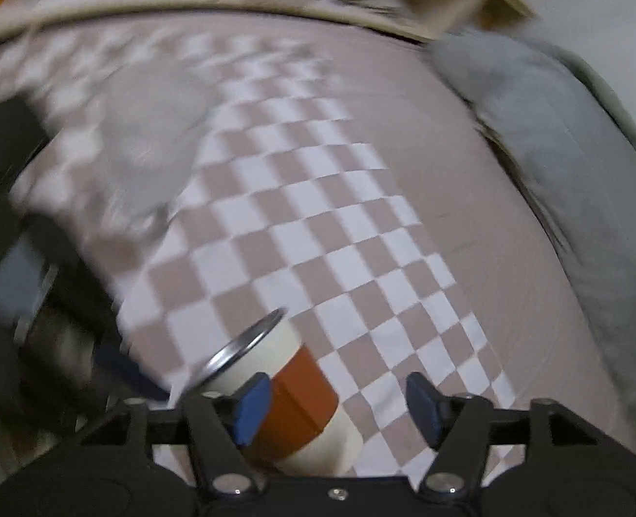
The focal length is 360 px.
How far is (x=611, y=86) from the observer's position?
2.610ft

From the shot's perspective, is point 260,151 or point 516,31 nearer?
point 260,151

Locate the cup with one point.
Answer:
(285, 395)

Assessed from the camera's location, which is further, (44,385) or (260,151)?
(260,151)

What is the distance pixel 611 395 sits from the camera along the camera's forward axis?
64.3cm

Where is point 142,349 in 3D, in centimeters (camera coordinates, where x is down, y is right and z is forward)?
(6.1, -12.4, 22.9)

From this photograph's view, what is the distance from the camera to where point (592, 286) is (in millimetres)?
710

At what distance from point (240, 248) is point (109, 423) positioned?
232 millimetres

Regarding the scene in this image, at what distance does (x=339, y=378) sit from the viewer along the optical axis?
285 millimetres

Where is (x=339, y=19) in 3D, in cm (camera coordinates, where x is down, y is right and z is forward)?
(-55.1, 3.9, 70.3)

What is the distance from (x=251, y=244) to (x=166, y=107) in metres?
0.146

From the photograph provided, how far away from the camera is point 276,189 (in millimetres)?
345

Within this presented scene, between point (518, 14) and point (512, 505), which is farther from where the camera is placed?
point (518, 14)

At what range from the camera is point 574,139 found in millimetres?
707

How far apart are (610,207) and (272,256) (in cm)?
85.5

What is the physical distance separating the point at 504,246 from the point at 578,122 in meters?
0.459

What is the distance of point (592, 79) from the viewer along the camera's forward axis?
0.764m

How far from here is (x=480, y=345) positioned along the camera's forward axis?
37.5 cm
